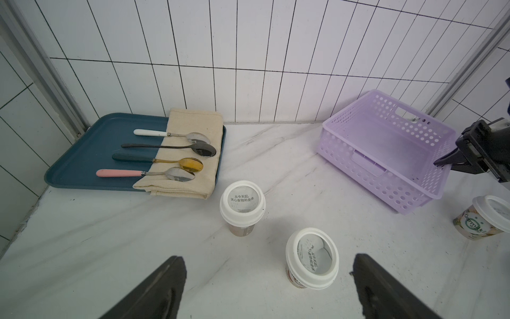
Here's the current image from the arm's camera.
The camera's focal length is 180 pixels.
Getting the white-lidded yogurt cup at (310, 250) to the dark blue tray at (71, 173) means moving it which way on screen, right or left? Left.
Which lateral direction should the end effector move to get clear of the beige woven cloth at (186, 121)? Right.
As seen in the frame, should the beige woven cloth at (186, 121) be carried up or down to reach the white-lidded yogurt cup? Down.
The white-lidded yogurt cup is the goal: which vertical direction on screen gets the dark blue tray at (71, 173) there? Down.
